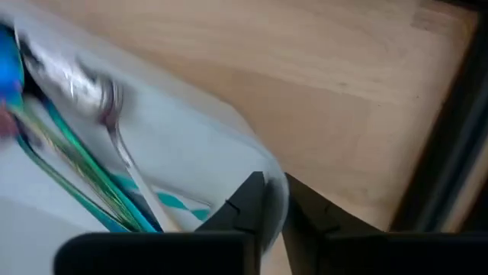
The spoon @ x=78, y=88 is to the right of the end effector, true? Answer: No
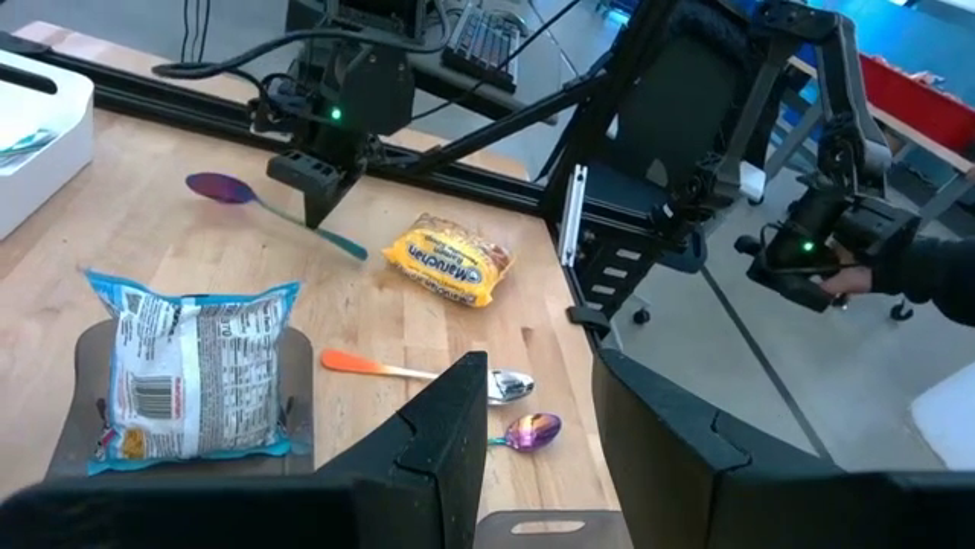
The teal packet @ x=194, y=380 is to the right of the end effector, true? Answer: No
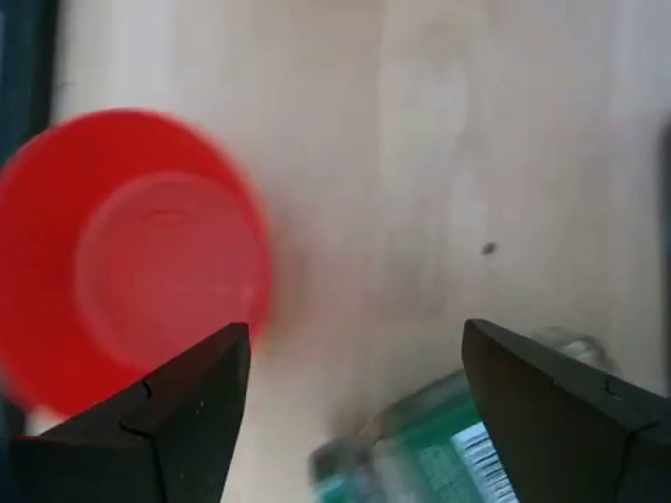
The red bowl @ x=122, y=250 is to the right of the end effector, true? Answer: No
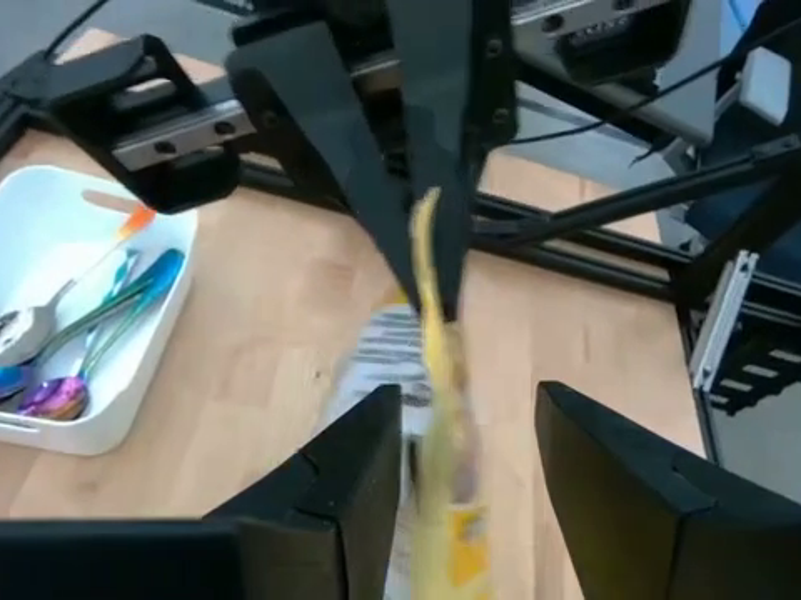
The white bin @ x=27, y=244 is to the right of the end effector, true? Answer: No
